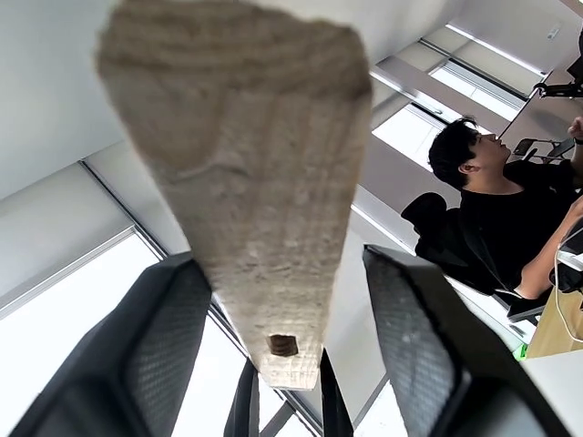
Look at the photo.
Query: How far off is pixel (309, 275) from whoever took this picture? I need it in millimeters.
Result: 80 millimeters
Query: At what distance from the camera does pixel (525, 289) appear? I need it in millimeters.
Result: 918 millimeters
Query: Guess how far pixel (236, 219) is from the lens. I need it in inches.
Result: 2.7 inches
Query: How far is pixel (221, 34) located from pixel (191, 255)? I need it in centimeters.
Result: 5.3 centimeters
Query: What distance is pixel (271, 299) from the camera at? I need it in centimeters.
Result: 8.8 centimeters
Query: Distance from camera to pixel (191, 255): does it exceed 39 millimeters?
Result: yes
